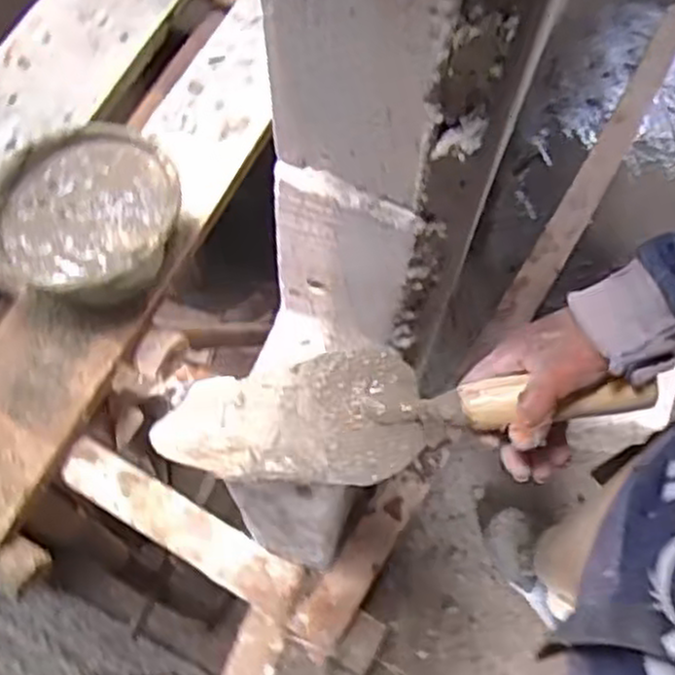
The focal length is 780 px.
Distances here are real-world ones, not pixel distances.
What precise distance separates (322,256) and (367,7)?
0.754 ft

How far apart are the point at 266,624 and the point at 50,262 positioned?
1.928 feet

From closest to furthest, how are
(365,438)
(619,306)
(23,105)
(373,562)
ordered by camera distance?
(619,306), (365,438), (373,562), (23,105)

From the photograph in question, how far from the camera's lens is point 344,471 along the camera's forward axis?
53.2 cm

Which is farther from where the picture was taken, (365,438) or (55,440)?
(55,440)

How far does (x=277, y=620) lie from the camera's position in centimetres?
107.6

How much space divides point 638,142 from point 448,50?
1243mm

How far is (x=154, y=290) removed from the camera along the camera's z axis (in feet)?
3.852

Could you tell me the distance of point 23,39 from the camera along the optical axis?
1267 mm

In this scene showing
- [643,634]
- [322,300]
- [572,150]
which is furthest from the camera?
[572,150]

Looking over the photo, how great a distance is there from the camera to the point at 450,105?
39.3 cm

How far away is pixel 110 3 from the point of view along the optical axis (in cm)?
135.8

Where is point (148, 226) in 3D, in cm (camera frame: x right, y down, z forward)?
(-24.6, -14.5, 101.4)

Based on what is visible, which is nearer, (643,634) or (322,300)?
(643,634)

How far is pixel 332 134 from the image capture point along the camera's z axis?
44.8 centimetres

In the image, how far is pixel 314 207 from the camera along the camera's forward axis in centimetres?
50.7

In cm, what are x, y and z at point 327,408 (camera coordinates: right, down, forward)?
(-0.7, 4.9, 53.6)

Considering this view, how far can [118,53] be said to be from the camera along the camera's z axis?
1355 millimetres

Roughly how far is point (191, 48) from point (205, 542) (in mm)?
912

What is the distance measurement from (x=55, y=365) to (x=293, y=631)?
1.588 feet

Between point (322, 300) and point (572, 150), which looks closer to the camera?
point (322, 300)

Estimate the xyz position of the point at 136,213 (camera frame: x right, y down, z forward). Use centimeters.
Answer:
(-26.5, -16.4, 102.7)

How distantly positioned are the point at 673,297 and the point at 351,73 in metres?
0.222
